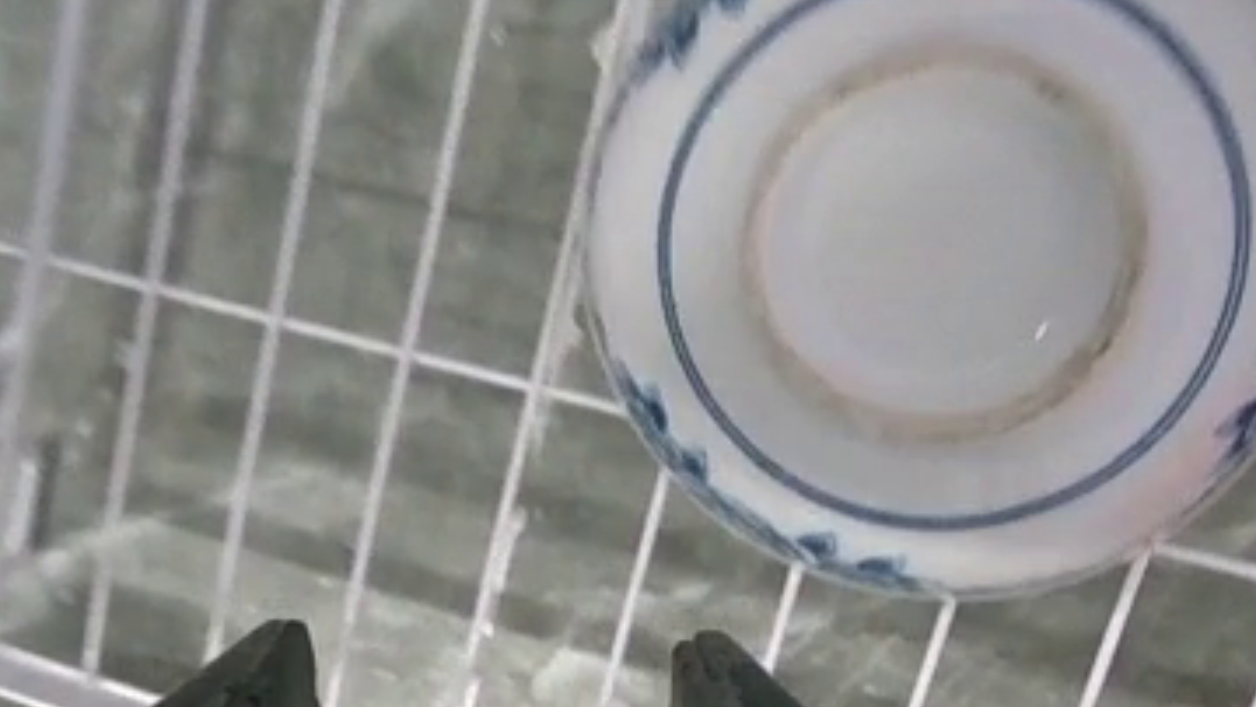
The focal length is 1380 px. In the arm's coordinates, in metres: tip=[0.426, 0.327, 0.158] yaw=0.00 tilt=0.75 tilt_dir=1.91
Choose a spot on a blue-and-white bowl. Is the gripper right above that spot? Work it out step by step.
Blue-and-white bowl: pixel (974, 218)
Going straight down, the gripper lands at: (740, 452)
Gap right in the image ~ 0.044 m
Gap up in the image ~ 0.046 m
Image right, in the arm's axes = (cos(yaw), sin(yaw)) = (cos(0.00), sin(0.00)) = (1.000, 0.000)
Image up, in the arm's axes = (-sin(yaw), cos(yaw)) = (0.000, 1.000)
Move = gap right * image right + gap up * image up = 0.044 * (1.000, 0.000) + 0.046 * (0.000, 1.000) = (0.044, 0.046) m
Target = tip + move = (0.426, 0.327) + (0.044, 0.046) = (0.470, 0.373) m
Distance to move = sqrt(0.044**2 + 0.046**2) = 0.064 m
Lined up (within 0.02 m)? 0.064 >= 0.02, so no
